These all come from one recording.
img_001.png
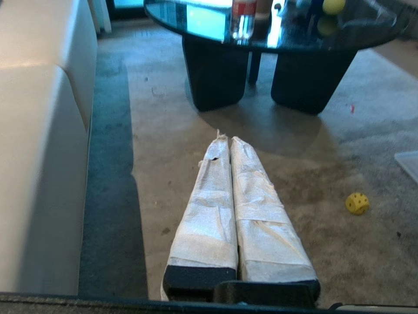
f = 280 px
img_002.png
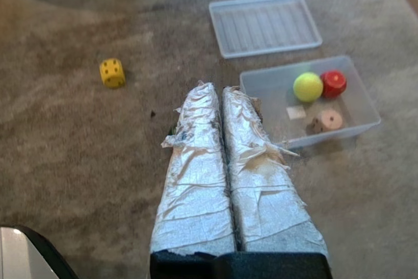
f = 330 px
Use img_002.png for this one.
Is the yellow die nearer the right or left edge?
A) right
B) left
B
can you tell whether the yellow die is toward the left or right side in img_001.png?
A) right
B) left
A
